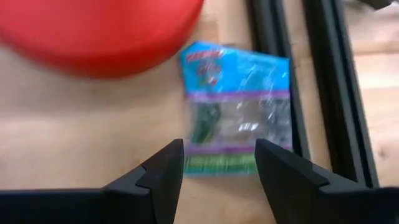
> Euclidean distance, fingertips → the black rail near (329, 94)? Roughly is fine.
0.13 m
